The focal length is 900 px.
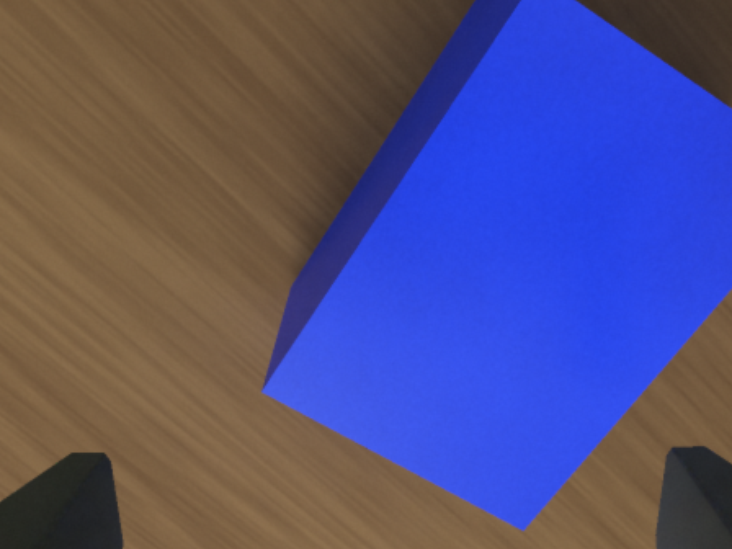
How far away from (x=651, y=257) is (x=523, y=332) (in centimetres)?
2.1

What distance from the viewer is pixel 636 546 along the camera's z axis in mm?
191

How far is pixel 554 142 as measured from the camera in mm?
118

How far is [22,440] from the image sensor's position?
18.5 centimetres

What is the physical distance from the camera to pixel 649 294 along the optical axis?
0.126m

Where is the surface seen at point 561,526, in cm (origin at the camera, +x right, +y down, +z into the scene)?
(4.2, 5.4, 18.9)

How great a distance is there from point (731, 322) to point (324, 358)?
0.085 meters

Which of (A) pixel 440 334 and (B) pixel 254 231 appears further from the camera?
(B) pixel 254 231

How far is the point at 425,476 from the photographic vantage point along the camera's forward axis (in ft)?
0.457

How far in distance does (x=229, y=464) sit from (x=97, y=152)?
0.226 feet

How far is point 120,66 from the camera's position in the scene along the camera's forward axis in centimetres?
15.4

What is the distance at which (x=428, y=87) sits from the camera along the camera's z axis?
0.470 feet

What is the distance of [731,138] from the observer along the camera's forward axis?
11.6 centimetres

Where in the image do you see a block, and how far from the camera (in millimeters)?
[526,250], 124 millimeters

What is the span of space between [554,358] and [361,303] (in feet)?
0.097

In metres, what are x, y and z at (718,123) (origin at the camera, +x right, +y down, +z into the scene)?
(0.046, -0.020, 0.116)

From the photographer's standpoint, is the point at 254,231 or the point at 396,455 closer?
the point at 396,455
